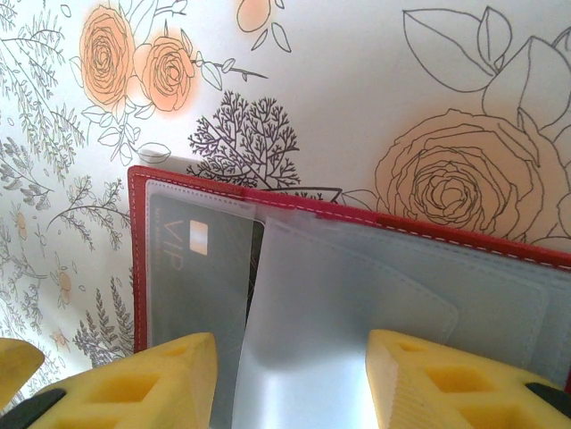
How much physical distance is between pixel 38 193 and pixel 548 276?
0.786 feet

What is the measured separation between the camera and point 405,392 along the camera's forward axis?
66 mm

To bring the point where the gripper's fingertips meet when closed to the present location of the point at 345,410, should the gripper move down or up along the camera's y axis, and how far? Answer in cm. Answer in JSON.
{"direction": "down", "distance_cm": 2.2}

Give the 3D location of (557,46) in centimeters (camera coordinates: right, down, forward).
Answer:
(5.2, -3.3, 6.7)

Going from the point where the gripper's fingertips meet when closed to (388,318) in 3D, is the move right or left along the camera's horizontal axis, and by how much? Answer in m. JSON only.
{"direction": "right", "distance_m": 0.025}

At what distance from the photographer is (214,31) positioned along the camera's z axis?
11.2 centimetres

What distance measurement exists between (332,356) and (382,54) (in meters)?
0.082

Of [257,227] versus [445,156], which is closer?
[445,156]

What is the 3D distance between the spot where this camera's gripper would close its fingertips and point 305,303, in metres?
0.012

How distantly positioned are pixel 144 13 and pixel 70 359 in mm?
204

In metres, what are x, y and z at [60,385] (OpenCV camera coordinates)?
(-0.043, 0.032, 0.065)

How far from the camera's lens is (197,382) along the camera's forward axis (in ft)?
0.250

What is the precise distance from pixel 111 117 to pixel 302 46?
97 mm

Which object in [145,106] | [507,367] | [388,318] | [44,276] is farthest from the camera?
[44,276]

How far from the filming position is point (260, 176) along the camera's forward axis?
112 mm

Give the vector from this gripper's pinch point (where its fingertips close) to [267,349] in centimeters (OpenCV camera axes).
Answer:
(-0.8, 0.6, 1.4)

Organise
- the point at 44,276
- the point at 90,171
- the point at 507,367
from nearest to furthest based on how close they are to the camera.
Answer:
the point at 507,367 → the point at 90,171 → the point at 44,276

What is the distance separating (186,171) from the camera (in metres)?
0.130

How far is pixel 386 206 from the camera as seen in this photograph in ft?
0.298

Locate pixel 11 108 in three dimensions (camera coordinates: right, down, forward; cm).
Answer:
(-16.4, -6.2, 20.3)

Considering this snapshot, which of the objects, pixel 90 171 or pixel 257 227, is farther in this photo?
pixel 90 171

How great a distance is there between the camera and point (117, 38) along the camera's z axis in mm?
140

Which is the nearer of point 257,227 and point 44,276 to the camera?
point 257,227

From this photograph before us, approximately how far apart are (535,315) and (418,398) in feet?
0.112

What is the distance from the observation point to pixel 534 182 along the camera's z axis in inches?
2.86

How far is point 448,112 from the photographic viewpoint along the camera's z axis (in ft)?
0.260

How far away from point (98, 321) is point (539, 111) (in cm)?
20.7
